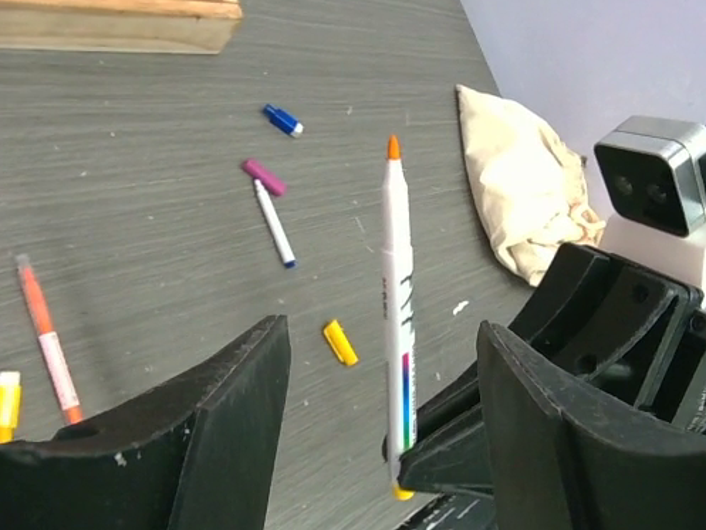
Could you check if the spot at pixel (527,139) is closer to the camera than 20 inches? (Y/N) Answer: N
Report the depth value at the spot at pixel (277,44). [inches] Answer: 22.6 inches
Is it the case that the spot at pixel (293,428) is closer to the camera than the spot at pixel (603,331)? (Y/N) Answer: N
Estimate the camera's range to the spot at pixel (26,361). [inches] Answer: 13.8 inches
